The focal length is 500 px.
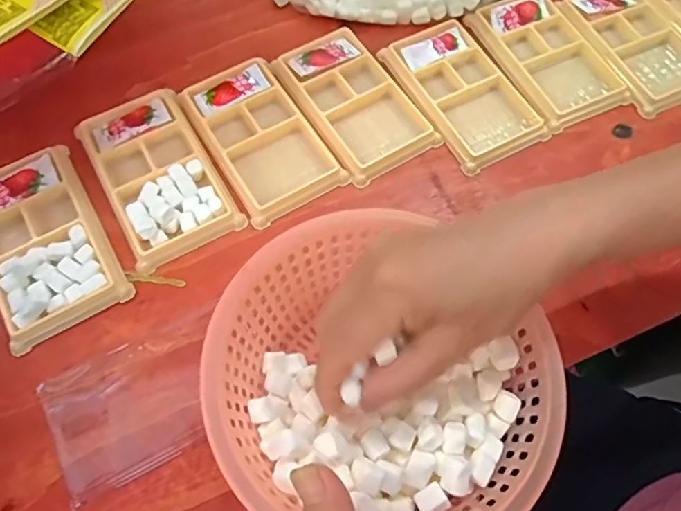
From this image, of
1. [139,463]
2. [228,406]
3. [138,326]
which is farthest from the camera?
[138,326]

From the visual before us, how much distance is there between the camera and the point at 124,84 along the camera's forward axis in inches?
16.36

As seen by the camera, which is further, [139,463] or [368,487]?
[139,463]

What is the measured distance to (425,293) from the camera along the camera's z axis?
0.20 metres

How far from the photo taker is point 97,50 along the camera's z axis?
42.8cm

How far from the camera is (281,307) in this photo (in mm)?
299

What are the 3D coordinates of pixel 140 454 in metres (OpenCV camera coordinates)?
(-0.119, 0.118, 0.298)

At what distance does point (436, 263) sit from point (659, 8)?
40.4 cm

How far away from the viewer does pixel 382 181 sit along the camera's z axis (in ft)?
1.25

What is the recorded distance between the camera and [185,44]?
1.406ft

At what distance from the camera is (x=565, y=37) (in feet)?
1.43

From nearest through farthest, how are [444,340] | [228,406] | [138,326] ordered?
[444,340] → [228,406] → [138,326]

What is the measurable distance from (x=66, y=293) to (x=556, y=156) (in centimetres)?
36.8

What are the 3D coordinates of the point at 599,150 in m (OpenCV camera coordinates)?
(0.205, -0.083, 0.396)

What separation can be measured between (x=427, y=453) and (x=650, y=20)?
1.422ft

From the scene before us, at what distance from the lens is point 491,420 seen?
260mm

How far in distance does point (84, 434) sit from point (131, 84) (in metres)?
0.27

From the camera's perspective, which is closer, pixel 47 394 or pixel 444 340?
pixel 444 340

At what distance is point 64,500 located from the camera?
0.29m

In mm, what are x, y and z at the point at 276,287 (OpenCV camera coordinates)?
(-36, 18, 284)

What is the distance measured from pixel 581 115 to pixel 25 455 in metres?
0.46

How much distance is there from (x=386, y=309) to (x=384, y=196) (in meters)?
0.18

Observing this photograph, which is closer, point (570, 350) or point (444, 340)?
point (444, 340)
